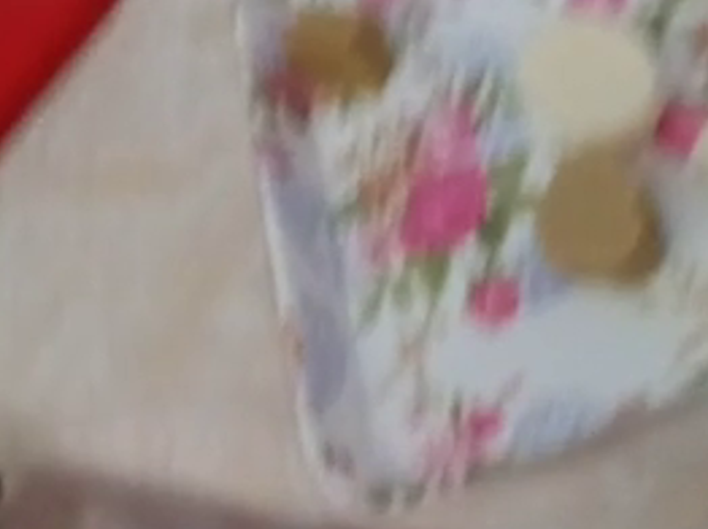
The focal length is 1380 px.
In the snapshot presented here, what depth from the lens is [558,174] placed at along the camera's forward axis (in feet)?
0.908

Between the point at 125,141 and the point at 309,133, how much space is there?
0.070m

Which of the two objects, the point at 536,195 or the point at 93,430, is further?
the point at 93,430

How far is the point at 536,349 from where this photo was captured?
280 millimetres

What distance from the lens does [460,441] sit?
27.9 centimetres

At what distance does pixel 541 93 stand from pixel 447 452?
0.260 feet

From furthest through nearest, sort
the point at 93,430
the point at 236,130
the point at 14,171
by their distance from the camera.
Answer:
the point at 14,171
the point at 236,130
the point at 93,430

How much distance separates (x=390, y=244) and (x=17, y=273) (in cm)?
12.6

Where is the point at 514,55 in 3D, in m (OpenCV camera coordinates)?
(0.038, -0.049, 0.322)

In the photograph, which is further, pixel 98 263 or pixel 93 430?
pixel 98 263

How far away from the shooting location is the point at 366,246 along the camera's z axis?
12.51 inches

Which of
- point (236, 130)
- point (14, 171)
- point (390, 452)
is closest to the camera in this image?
point (390, 452)

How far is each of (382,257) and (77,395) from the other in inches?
3.61

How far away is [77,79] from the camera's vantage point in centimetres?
41.8

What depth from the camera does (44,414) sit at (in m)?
0.351

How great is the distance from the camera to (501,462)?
0.256 m

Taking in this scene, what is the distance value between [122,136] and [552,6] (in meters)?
0.134

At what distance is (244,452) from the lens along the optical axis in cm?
31.0

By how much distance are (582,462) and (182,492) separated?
0.320ft

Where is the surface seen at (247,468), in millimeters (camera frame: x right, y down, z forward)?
(-24, 46, 308)

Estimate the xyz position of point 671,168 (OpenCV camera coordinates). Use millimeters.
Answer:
(66, -20, 284)

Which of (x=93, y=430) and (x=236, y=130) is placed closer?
(x=93, y=430)

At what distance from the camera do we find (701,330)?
0.263m
